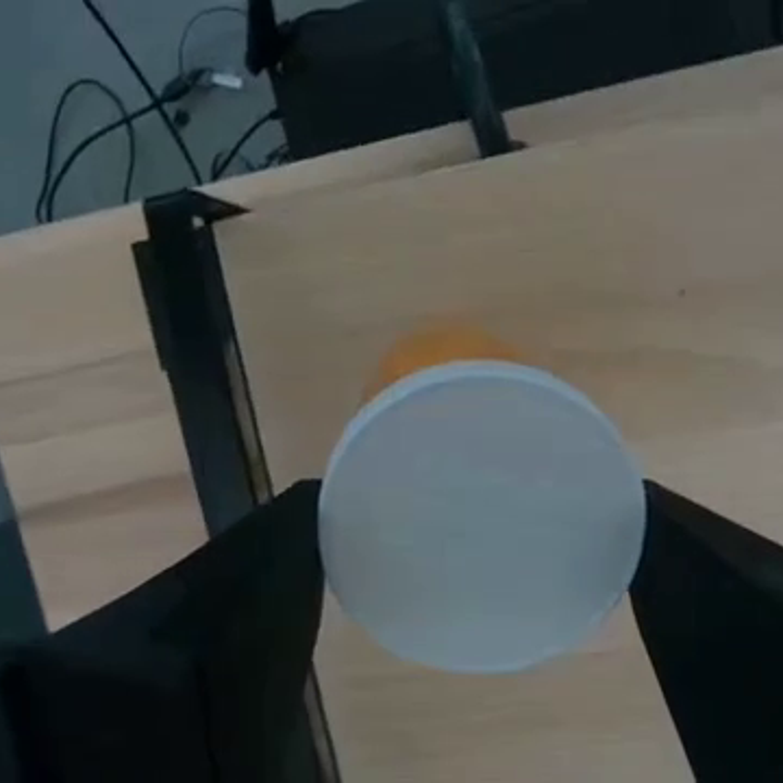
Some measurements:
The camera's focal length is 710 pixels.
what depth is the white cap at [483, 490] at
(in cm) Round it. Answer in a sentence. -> In this image, the depth of the white cap at [483, 490] is roughly 10 centimeters.
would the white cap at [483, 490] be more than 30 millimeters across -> yes
